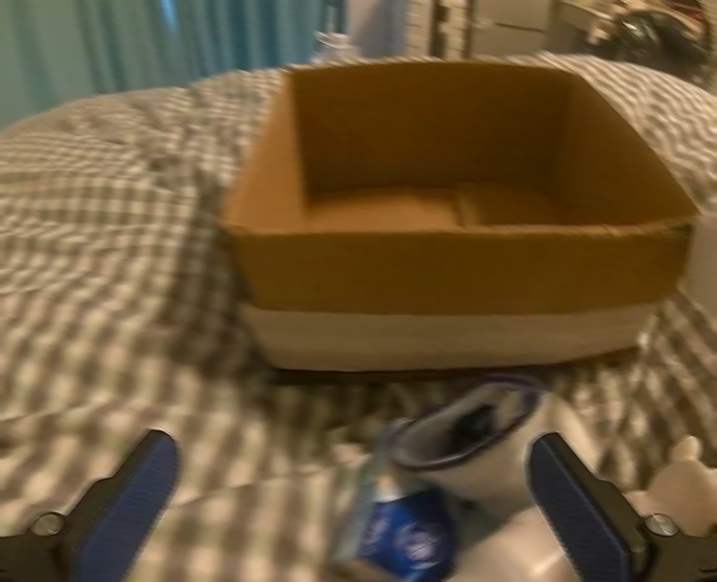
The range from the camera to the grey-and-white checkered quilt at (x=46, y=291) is 7.4 inches.
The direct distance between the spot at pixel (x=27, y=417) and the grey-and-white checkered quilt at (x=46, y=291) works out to 3.4 inches.
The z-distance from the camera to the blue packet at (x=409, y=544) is 5.7 inches.
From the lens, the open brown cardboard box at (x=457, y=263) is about 6.7 inches away.
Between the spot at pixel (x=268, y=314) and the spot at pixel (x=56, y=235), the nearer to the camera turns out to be the spot at pixel (x=268, y=314).
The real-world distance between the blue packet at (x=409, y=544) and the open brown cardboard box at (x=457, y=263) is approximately 4.6 inches.
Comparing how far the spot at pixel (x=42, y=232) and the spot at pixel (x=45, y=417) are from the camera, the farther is the spot at pixel (x=42, y=232).
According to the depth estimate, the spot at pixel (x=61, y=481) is 4.7 inches from the camera.
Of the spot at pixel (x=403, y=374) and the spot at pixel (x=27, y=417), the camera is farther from the spot at pixel (x=403, y=374).
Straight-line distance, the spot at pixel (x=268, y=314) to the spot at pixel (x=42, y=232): 7.8 inches.
